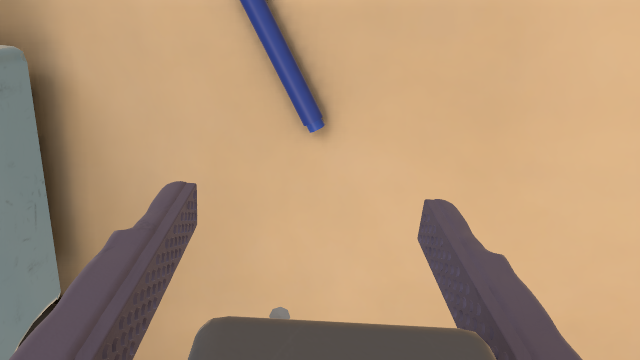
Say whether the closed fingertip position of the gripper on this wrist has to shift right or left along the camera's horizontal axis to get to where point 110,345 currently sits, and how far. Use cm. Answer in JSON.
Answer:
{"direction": "left", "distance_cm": 3.7}

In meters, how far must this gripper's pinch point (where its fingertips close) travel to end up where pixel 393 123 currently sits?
0.273

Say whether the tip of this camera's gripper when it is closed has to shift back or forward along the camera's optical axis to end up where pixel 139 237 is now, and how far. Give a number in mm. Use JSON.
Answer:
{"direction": "back", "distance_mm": 45}

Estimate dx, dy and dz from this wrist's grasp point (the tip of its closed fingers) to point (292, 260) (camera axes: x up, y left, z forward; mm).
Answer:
(-74, 26, 323)

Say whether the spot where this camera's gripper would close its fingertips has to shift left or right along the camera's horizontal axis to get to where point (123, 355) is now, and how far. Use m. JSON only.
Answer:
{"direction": "left", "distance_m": 0.039}

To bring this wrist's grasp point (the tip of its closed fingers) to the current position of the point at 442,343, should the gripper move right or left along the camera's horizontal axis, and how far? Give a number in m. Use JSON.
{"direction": "right", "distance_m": 0.016}

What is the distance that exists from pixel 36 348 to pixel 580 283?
19.29 inches

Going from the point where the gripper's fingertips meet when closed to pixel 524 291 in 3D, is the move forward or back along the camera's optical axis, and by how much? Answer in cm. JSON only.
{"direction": "back", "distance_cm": 5.3}

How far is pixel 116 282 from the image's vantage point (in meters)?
0.104

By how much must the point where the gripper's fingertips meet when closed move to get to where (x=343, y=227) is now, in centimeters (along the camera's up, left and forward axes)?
(-3.7, -2.7, 30.1)

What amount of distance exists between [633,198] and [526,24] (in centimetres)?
18.9

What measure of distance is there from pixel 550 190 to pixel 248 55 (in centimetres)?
30.4

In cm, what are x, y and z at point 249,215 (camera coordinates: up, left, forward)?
(-3.7, 7.3, 47.8)

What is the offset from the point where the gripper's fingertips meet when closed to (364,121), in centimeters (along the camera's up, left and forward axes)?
(6.6, -4.5, 25.9)

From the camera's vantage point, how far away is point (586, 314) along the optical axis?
0.469 meters

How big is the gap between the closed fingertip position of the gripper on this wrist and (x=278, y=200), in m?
0.302

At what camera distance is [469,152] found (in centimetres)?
42.5

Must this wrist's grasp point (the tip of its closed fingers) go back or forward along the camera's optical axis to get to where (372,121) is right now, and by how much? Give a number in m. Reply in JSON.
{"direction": "forward", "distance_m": 0.258}

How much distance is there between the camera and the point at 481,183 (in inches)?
17.08

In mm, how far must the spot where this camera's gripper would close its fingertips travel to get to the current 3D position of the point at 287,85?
257
